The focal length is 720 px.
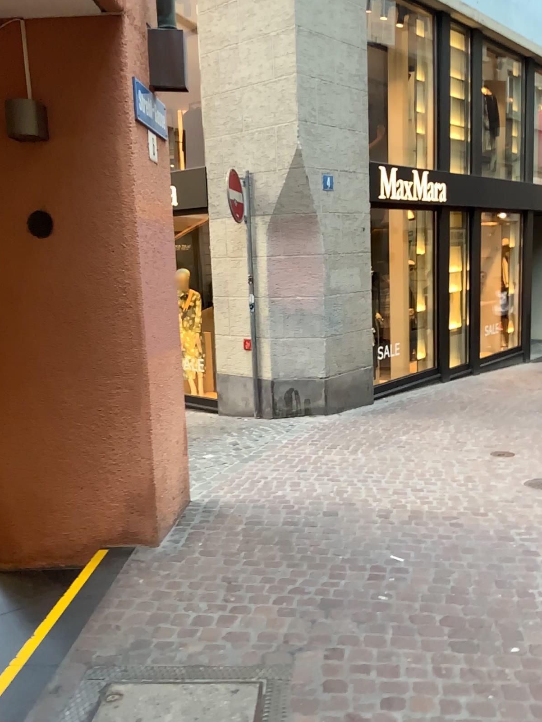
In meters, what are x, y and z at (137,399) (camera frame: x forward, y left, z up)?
(3.90, 0.72, -0.21)

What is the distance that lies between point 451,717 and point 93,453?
2265 millimetres

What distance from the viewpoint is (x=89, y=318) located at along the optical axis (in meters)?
3.74

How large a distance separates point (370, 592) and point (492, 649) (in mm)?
676

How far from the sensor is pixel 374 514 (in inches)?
174

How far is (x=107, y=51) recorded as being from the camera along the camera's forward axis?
11.6ft

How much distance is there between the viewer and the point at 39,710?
2.42 m

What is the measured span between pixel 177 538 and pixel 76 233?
1.74m

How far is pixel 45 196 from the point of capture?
366 centimetres

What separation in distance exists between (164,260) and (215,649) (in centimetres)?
220

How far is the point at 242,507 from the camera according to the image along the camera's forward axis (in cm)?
462

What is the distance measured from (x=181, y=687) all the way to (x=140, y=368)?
180 centimetres

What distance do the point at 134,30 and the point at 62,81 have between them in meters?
0.51

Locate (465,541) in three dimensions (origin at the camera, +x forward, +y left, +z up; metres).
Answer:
(3.91, -1.06, -0.99)

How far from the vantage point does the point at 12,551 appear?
3.95 m

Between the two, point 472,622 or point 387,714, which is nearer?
point 387,714

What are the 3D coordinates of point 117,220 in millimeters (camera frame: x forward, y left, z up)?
(3693, 789, 722)

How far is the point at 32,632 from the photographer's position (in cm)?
283

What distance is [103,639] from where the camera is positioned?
2870 millimetres
